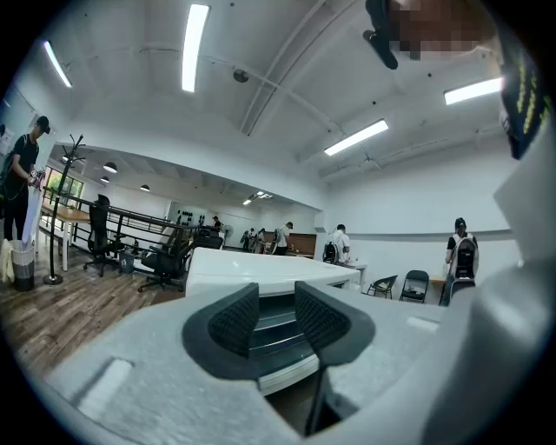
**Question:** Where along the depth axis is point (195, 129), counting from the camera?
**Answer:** 2.222m, roughly.

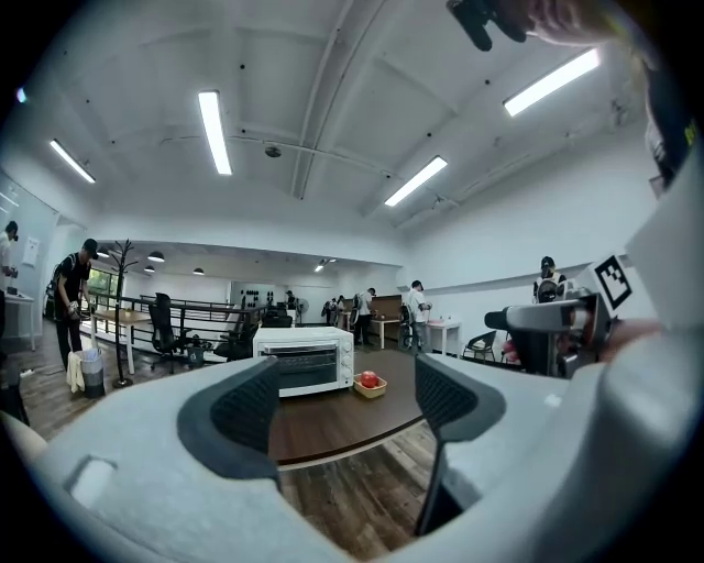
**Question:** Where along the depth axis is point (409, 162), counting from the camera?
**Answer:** 2.281m, roughly.

